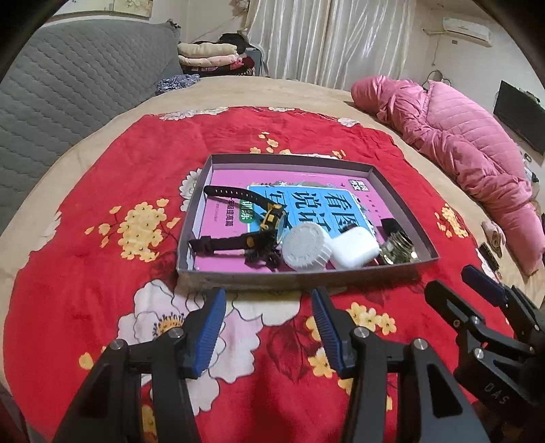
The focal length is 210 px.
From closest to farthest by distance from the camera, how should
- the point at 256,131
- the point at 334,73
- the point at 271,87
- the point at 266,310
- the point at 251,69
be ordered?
the point at 266,310
the point at 256,131
the point at 271,87
the point at 251,69
the point at 334,73

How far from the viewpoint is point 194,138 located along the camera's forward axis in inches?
15.98

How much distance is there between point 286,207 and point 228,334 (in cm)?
18.0

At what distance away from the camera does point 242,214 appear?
0.870 feet

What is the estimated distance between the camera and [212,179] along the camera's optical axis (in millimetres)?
315

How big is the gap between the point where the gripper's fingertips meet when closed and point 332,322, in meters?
0.05

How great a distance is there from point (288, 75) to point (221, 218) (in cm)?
279.6

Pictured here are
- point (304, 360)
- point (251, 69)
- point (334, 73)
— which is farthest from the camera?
point (334, 73)

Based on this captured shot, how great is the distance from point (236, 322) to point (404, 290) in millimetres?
200

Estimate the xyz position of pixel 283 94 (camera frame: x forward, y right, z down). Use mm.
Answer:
(857, 65, -709)

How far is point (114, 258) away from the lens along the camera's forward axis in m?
0.20

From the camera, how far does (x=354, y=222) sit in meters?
0.28

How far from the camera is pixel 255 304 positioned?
19.1 cm

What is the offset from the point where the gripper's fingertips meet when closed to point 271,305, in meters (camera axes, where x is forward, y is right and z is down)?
(0.062, 0.002, 0.029)

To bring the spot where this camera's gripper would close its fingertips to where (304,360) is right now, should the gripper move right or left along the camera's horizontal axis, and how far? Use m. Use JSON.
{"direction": "right", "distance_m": 0.030}

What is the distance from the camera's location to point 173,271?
0.20 meters

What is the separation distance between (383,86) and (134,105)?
124.2 centimetres

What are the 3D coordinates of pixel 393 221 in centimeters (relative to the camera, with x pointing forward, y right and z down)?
(25.6, 17.2, -2.4)

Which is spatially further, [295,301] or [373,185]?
[373,185]

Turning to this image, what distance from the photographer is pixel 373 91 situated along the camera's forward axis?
760mm

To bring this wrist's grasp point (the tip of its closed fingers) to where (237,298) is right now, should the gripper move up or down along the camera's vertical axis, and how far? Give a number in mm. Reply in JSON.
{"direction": "down", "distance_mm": 23}

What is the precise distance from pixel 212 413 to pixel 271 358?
7.2cm

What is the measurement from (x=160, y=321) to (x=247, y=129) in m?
0.42

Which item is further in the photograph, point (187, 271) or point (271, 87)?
point (271, 87)

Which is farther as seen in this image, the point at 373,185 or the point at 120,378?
the point at 373,185

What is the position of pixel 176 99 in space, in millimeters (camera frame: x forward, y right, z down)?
(696, -409, -604)

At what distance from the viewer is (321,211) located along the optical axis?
0.932ft
